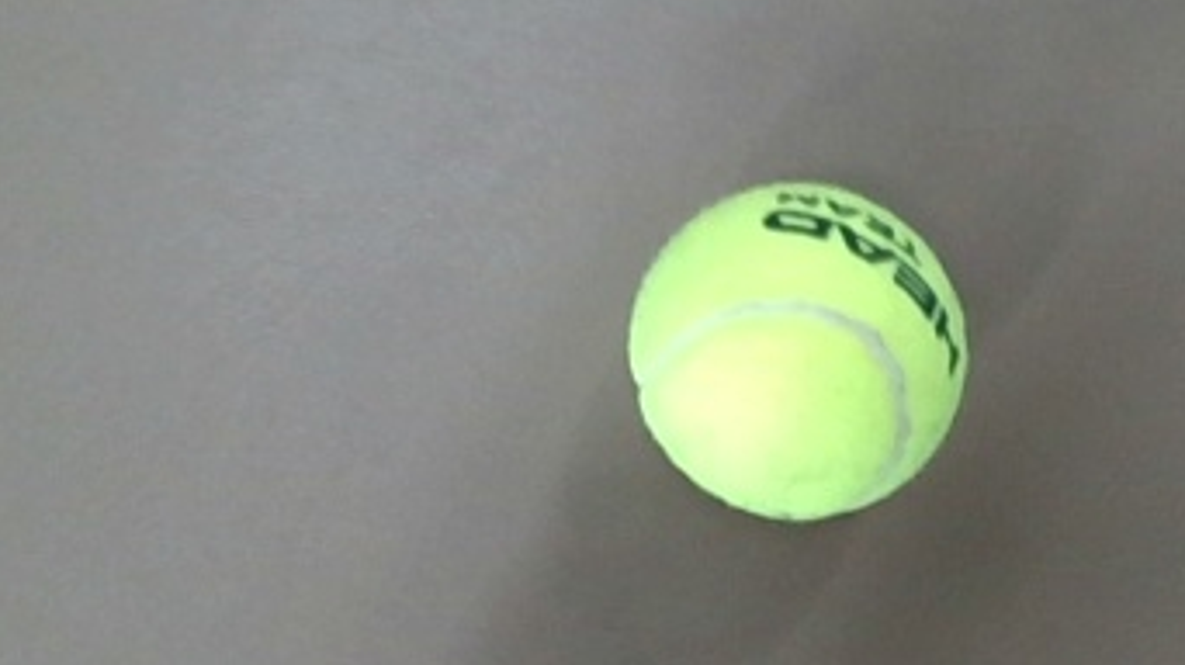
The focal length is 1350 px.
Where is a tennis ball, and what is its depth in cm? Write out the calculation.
Pixel: (798, 351)
Edges: (678, 232), (915, 470)
Size in the image = √((915 − 678)² + (470 − 232)²) = 336 px
True size ≈ 6.4 cm
Depth = focal length × true size / size in the image = 1350 × 6.4 / 336 = 25.7 cm
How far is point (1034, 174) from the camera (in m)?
0.29
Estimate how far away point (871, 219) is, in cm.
25.3
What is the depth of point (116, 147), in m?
0.29
